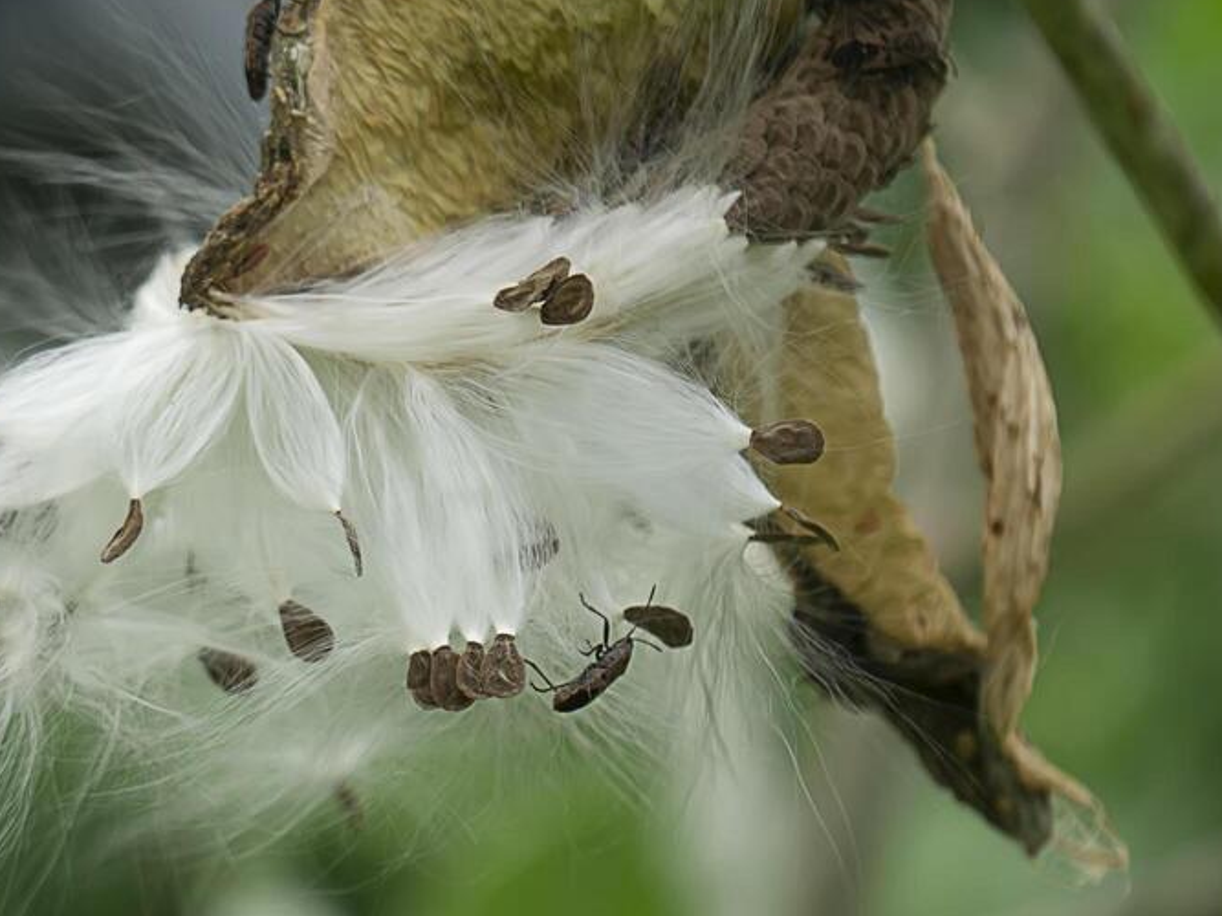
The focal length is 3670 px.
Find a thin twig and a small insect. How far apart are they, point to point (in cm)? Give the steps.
Thin twig: pixel (1138, 118), depth ≈ 32.1 cm
Small insect: pixel (614, 653), depth ≈ 31.5 cm
Difference in the image plane ≈ 6.6 cm
Depth difference = 32.1 - 31.5 = 0.6 cm
Straight-line distance = √(difference in the image plane² + depth difference²) = √(6.6² + 0.6²) = 6.6 cm
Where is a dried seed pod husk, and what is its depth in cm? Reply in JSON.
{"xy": [512, 50], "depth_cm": 31.6}
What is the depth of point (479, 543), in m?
0.31
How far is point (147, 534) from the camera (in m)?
0.33
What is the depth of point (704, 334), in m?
0.32
